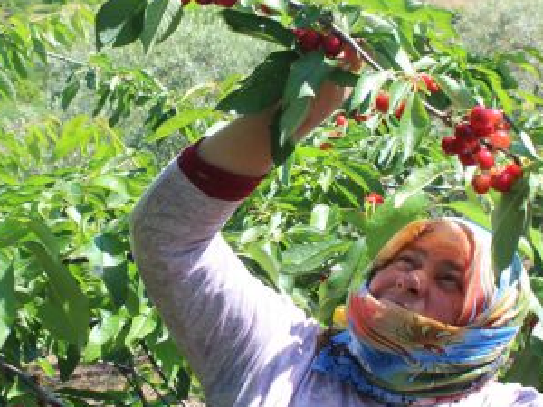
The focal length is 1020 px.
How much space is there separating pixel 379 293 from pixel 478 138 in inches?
16.5

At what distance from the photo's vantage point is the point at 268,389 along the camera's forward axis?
1.79 meters

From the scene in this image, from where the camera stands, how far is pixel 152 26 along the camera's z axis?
1.41 m

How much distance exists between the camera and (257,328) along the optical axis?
72.6 inches

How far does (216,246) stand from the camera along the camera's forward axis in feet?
5.98

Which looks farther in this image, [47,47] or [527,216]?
[47,47]

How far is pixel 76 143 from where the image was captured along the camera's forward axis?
9.58 ft

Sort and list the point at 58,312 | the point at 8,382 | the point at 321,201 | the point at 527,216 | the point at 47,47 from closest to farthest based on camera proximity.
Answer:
the point at 527,216
the point at 58,312
the point at 8,382
the point at 321,201
the point at 47,47

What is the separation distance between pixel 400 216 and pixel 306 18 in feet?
1.18

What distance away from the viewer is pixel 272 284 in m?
2.31

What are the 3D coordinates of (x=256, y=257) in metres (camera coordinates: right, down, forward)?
(-0.03, 0.11, 2.10)

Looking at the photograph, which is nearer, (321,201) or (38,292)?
(38,292)

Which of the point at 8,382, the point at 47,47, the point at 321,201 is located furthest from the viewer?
the point at 47,47

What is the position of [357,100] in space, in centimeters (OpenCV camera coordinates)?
(11, -13, 134)

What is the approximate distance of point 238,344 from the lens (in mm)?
1821

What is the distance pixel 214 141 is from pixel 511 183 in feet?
1.65

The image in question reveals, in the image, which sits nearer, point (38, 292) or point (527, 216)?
point (527, 216)

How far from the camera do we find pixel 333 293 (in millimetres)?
2140

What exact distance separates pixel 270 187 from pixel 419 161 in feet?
2.48

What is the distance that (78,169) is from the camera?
2.96 m

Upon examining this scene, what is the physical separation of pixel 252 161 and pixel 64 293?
376 millimetres

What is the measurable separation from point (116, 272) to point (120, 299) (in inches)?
2.3

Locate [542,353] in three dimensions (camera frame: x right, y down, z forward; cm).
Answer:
(60, 33, 234)
